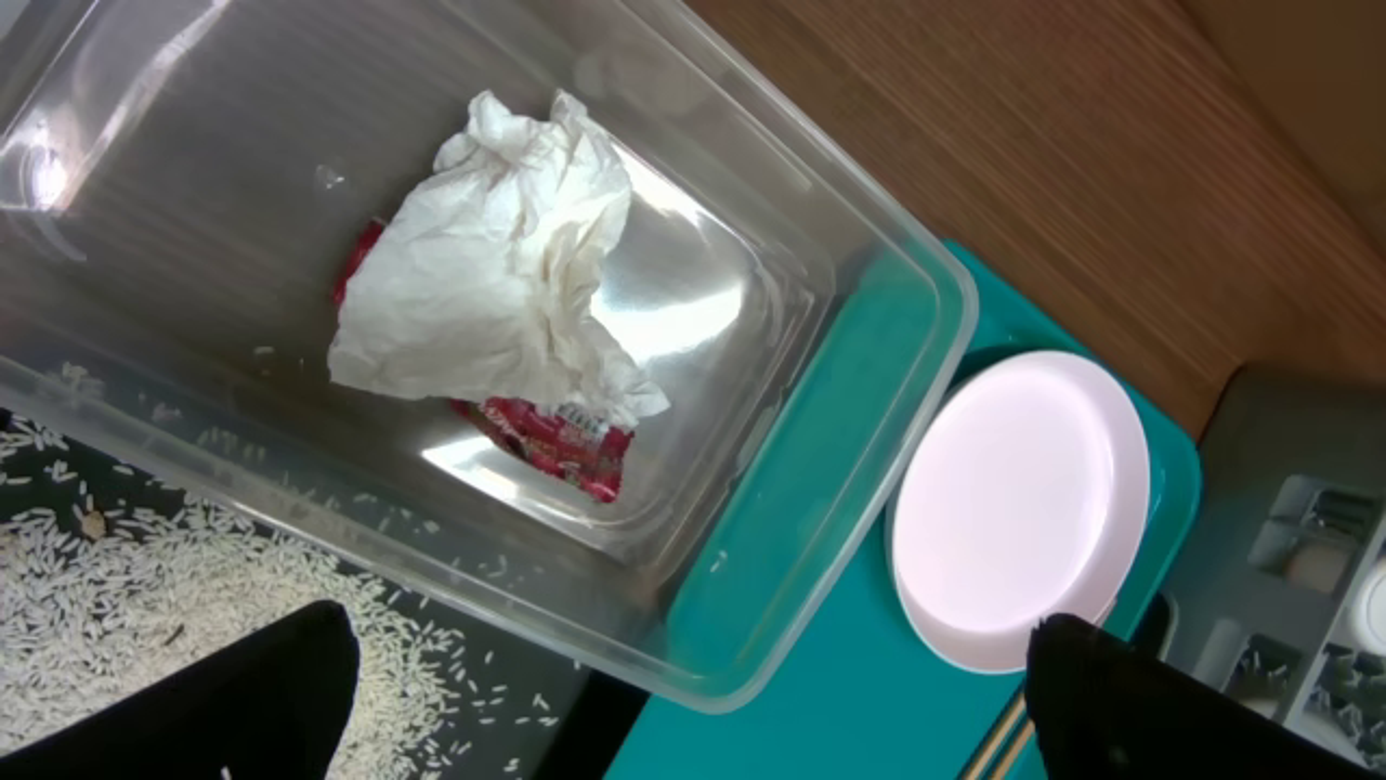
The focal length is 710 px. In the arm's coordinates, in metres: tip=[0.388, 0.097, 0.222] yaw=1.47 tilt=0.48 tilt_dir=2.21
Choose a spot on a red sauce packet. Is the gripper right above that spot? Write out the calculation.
Red sauce packet: pixel (566, 443)
Going straight down, the gripper lands at: (522, 417)
Error right in the picture ≈ 0.017 m
Error up in the picture ≈ -0.011 m
Picture right, in the arm's axes = (cos(yaw), sin(yaw)) = (cos(1.47), sin(1.47)) = (0.101, 0.995)
Picture up, in the arm's axes = (-sin(yaw), cos(yaw)) = (-0.995, 0.101)
Move = error right × picture right + error up × picture up = 0.017 × (0.101, 0.995) + (-0.011) × (-0.995, 0.101) = (0.013, 0.016) m
Goal = tip + move = (0.388, 0.097) + (0.013, 0.016) = (0.401, 0.113) m
Distance to move = √(0.013² + 0.016²) = 0.021 m
Lined up (within 0.02 m)? 0.021 ≥ 0.02, so no
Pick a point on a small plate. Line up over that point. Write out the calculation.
Small plate: pixel (1018, 510)
Going straight down, the gripper lands at: (522, 417)
Error right in the picture ≈ 0.291 m
Error up in the picture ≈ -0.078 m
Picture right, in the arm's axes = (cos(yaw), sin(yaw)) = (cos(1.47), sin(1.47)) = (0.101, 0.995)
Picture up, in the arm's axes = (-sin(yaw), cos(yaw)) = (-0.995, 0.101)
Move = error right × picture right + error up × picture up = 0.291 × (0.101, 0.995) + (-0.078) × (-0.995, 0.101) = (0.107, 0.282) m
Goal = tip + move = (0.388, 0.097) + (0.107, 0.282) = (0.495, 0.379) m
Distance to move = √(0.107² + 0.282²) = 0.302 m
Lined up before moving (within 0.02 m)? 0.302 ≥ 0.02, so no
